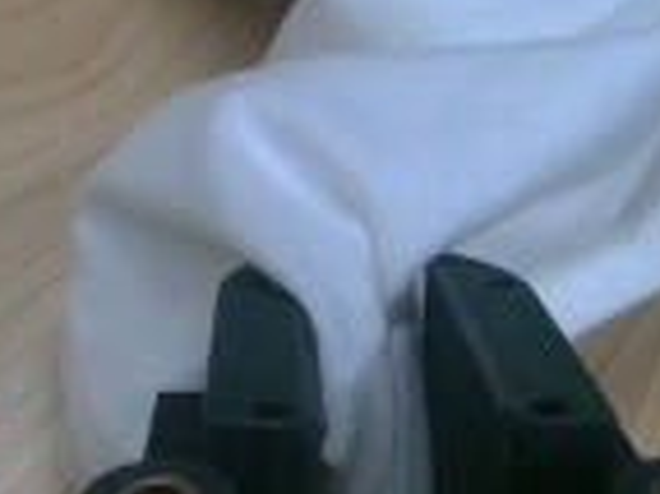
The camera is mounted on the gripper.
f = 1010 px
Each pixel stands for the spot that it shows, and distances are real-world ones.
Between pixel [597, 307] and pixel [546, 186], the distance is 1.8 centimeters.
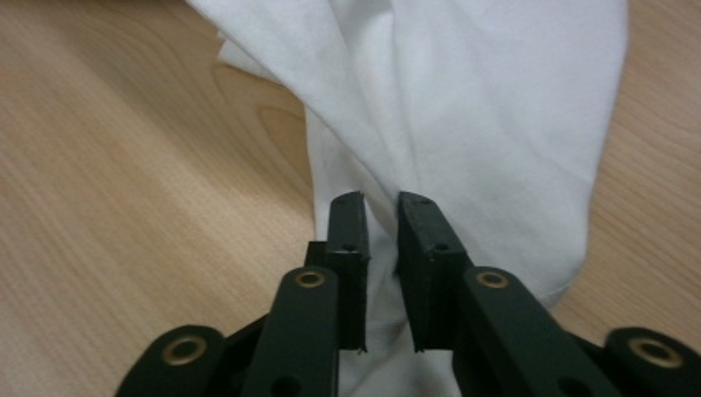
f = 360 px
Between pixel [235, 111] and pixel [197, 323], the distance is 7.8 centimeters.
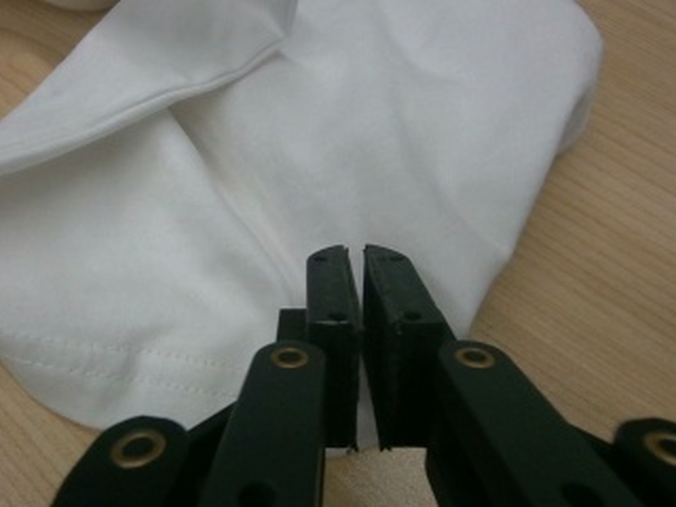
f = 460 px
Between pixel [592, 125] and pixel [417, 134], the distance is 8.9 centimeters.
